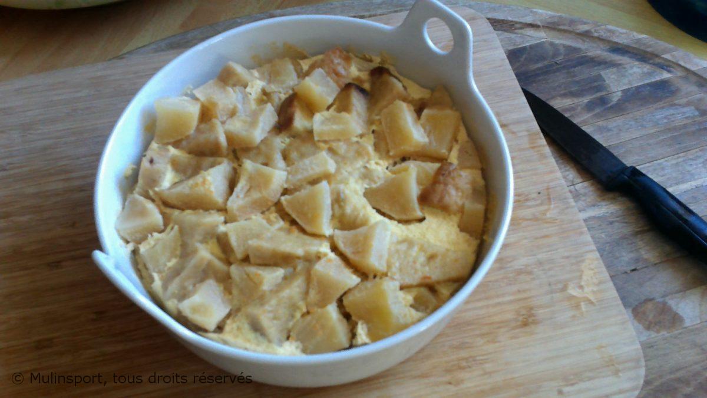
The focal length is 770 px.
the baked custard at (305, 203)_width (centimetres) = 18
